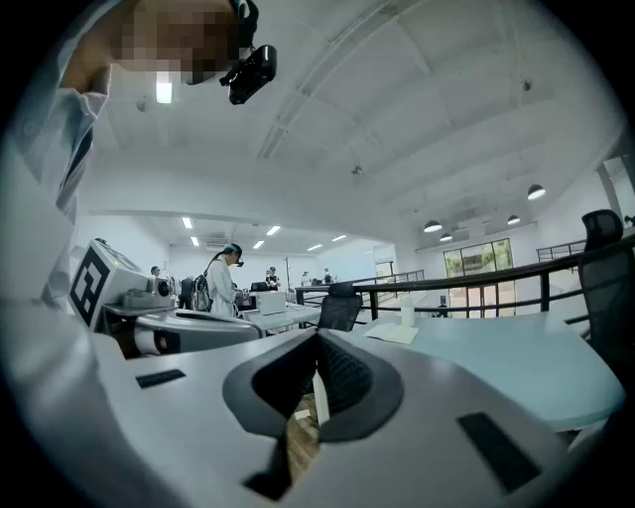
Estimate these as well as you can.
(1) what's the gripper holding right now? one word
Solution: nothing
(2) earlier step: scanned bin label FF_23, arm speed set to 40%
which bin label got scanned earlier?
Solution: FF_23
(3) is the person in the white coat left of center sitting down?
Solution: no, standing
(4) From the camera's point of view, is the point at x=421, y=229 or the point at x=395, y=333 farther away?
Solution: point at x=421, y=229
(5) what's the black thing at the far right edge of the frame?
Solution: a mesh office chair
